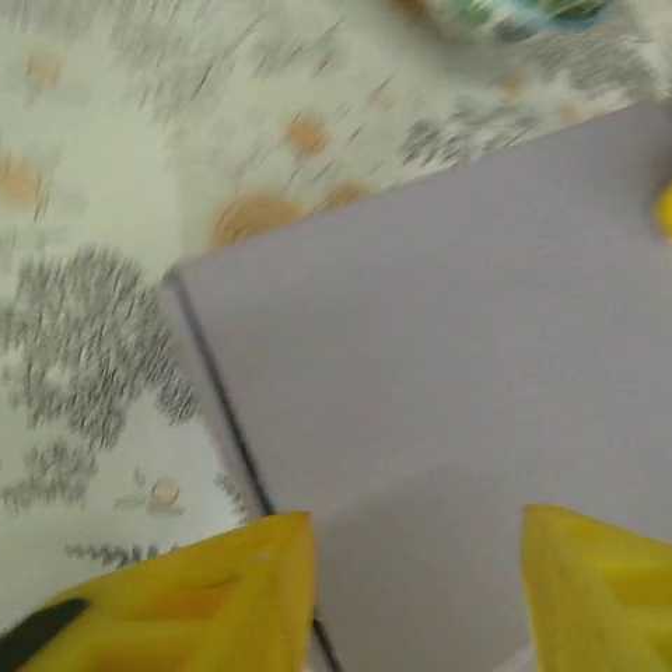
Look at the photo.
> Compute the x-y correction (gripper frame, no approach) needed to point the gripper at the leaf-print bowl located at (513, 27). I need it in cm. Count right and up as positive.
[+4.5, +9.1]
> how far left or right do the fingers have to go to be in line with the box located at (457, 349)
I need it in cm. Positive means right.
+1.2
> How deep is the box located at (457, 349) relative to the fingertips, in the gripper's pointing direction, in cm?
7.1
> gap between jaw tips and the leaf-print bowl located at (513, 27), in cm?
23.3
